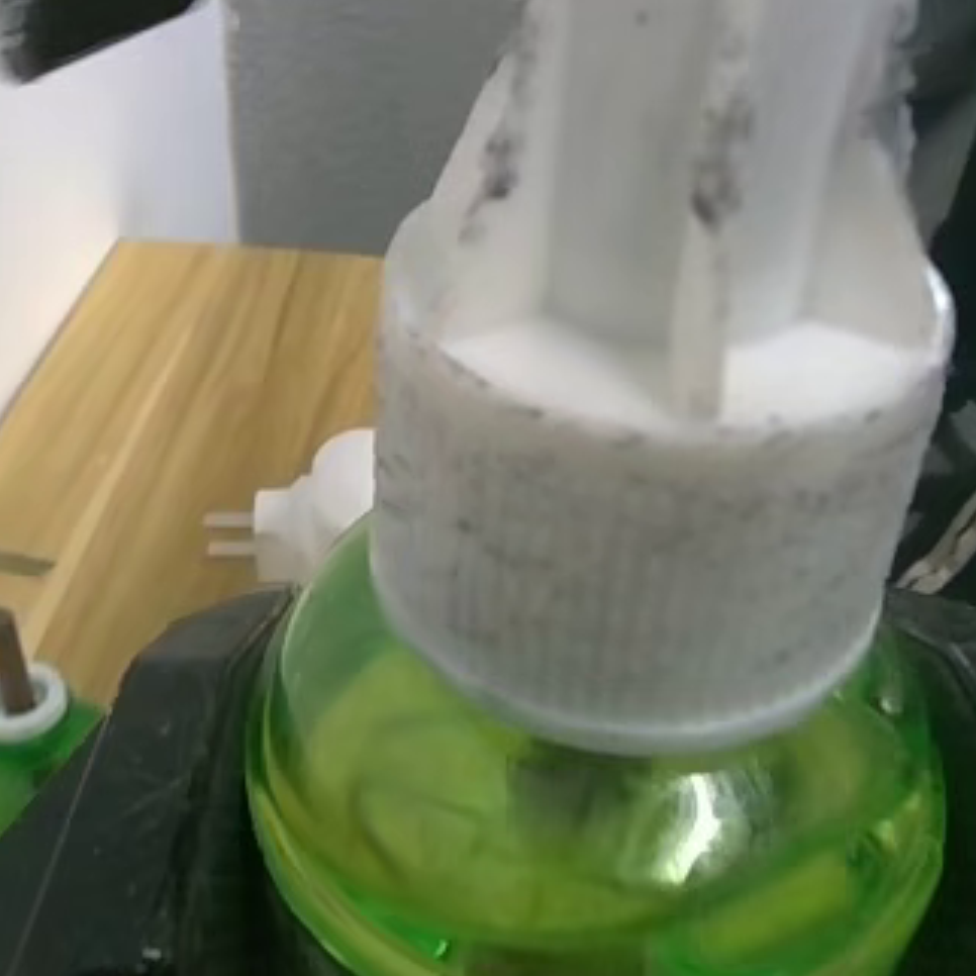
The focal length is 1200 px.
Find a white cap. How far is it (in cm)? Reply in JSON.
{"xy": [574, 316], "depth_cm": 5.4}
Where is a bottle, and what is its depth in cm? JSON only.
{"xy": [595, 786], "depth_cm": 6.0}
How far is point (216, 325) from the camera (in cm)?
50.5
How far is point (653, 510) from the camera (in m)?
0.052
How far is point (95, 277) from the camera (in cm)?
53.4
